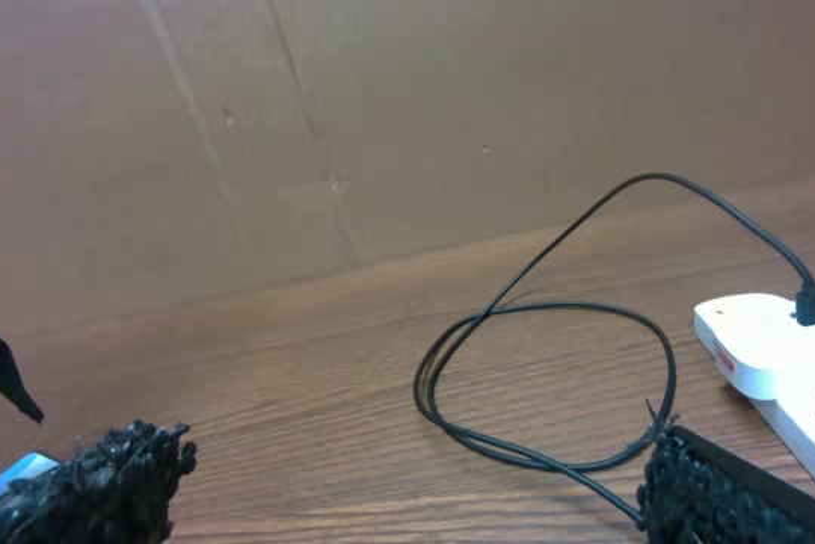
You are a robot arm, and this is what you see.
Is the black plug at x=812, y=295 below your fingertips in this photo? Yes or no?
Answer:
no
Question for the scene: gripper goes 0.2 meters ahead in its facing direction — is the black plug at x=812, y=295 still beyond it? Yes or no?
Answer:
no
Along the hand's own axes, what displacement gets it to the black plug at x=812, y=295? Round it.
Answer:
right 0.21 meters; down 0.05 meters; forward 0.16 meters
